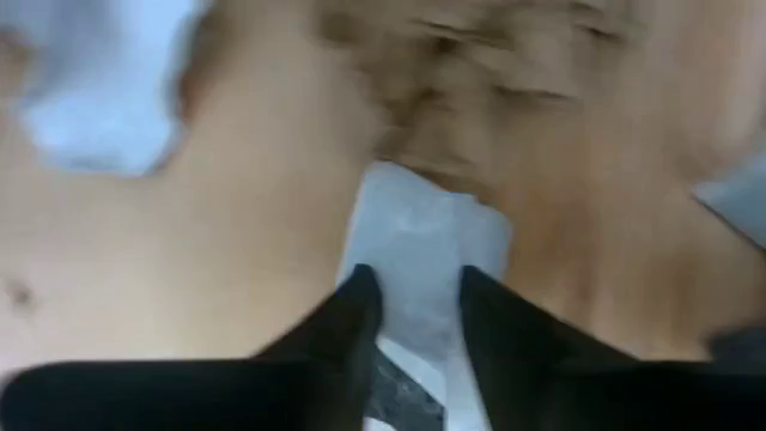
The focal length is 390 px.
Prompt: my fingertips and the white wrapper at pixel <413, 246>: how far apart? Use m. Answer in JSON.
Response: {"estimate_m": 0.016}

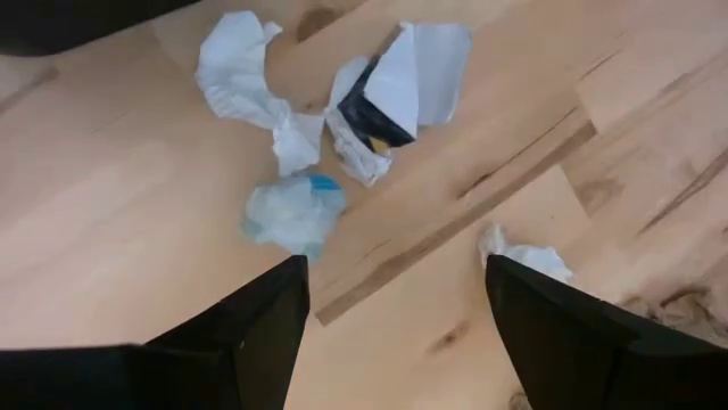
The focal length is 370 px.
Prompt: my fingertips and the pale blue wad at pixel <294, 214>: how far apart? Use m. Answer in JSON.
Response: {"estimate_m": 0.076}

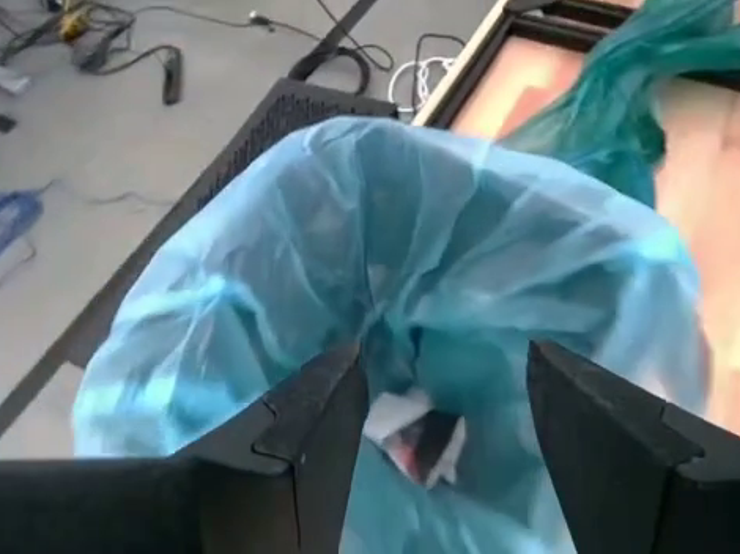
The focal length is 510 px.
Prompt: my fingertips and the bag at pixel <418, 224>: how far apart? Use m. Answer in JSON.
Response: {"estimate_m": 0.166}

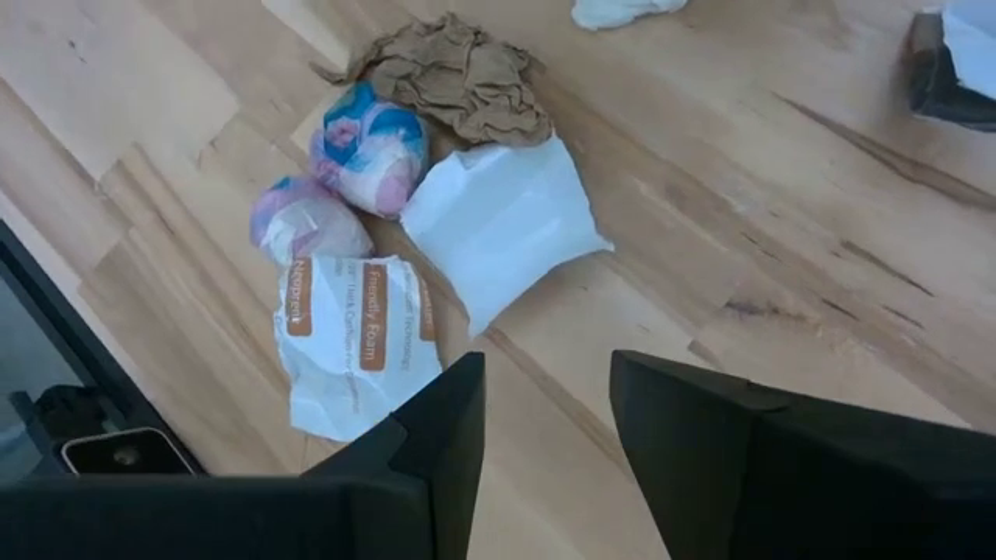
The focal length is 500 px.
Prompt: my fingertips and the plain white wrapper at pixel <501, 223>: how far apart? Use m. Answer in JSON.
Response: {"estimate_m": 0.116}

